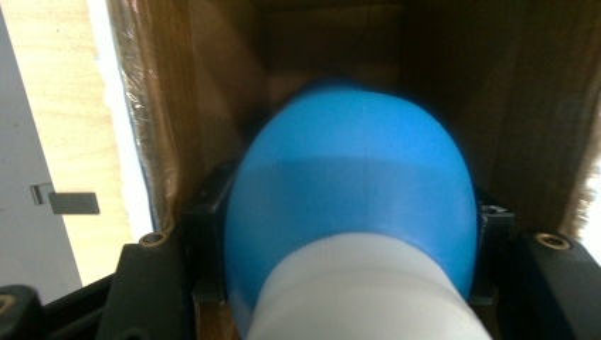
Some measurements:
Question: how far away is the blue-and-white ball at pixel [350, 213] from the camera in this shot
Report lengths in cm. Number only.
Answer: 6.4

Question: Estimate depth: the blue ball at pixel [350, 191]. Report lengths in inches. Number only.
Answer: 2.5

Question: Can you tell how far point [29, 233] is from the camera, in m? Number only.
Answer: 1.097

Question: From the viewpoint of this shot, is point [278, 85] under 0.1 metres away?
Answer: no

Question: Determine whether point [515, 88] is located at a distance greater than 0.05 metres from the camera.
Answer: yes

